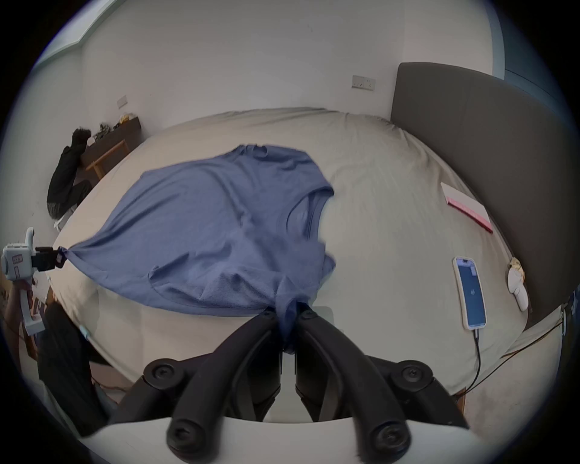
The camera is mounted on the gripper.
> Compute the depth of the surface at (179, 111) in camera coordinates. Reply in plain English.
The distance from the camera to the surface at (179, 111) is 39.9 in.
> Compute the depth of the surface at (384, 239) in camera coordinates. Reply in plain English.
The distance from the camera to the surface at (384, 239) is 11.4 in.
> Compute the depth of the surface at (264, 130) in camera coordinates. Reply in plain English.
The distance from the camera to the surface at (264, 130) is 26.8 in.
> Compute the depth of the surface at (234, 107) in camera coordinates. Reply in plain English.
The distance from the camera to the surface at (234, 107) is 41.4 in.
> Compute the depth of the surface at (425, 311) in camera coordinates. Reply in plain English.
The distance from the camera to the surface at (425, 311) is 7.8 in.
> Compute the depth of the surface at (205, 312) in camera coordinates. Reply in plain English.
The distance from the camera to the surface at (205, 312) is 8.0 in.
